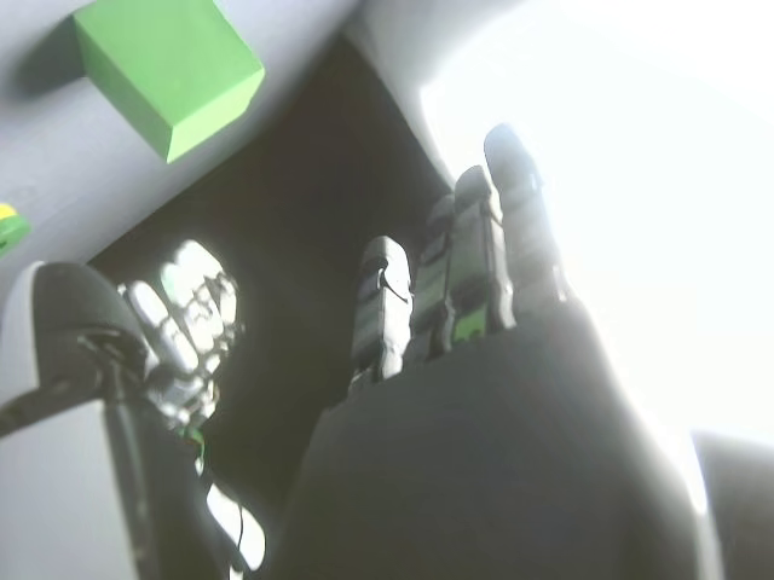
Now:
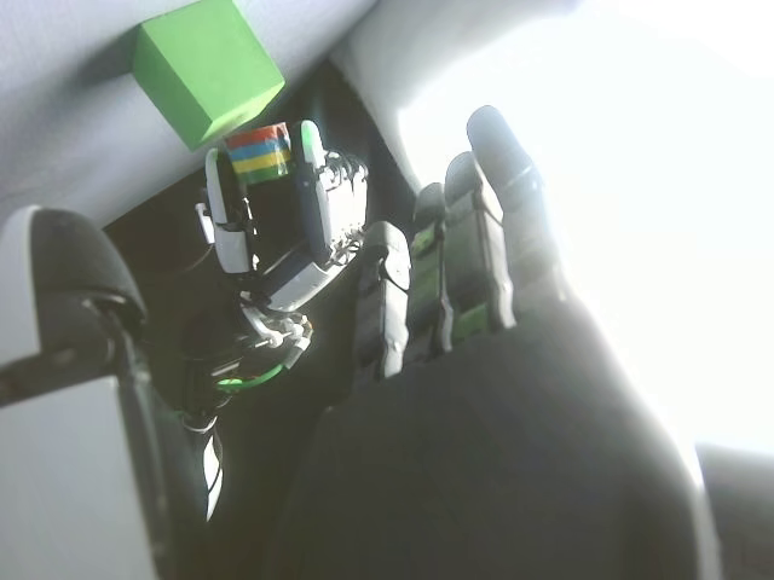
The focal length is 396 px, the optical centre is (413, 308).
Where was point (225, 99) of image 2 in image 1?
[187, 99]
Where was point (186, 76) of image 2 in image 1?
[136, 75]
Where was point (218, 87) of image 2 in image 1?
[177, 85]
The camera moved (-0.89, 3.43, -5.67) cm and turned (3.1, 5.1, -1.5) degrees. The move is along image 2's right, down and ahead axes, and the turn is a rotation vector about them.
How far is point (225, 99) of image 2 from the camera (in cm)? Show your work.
Match in image 1: (187, 99)
Lens distortion: small
With the camera's turn undone = (187, 99) rotated by (-3.1, -5.1, 1.5) degrees = (150, 109)
Shift in x = 150 − 225 = -75 px
Pixels from centre = 150 − 413 = -263 px
Depth = (focal length × move right − pixels from centre × move ahead) ÷ shift = (396 × (-0.89) − (-263) × (-5.67)) ÷ (-75) = (-352.44 − 1491.21) ÷ (-75) = -1843.65 ÷ (-75) = 24.6 cm
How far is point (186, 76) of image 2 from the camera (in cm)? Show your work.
Match in image 1: (136, 75)
Lens distortion: small
With the camera's turn undone = (136, 75) rotated by (-3.1, -5.1, 1.5) degrees = (96, 81)
Shift in x = 96 − 186 = -90 px
Pixels from centre = 96 − 413 = -317 px
Depth = (focal length × move right − pixels from centre × move ahead) ÷ shift = (396 × (-0.89) − (-317) × (-5.67)) ÷ (-90) = (-352.44 − 1797.39) ÷ (-90) = -2149.83 ÷ (-90) = 23.9 cm
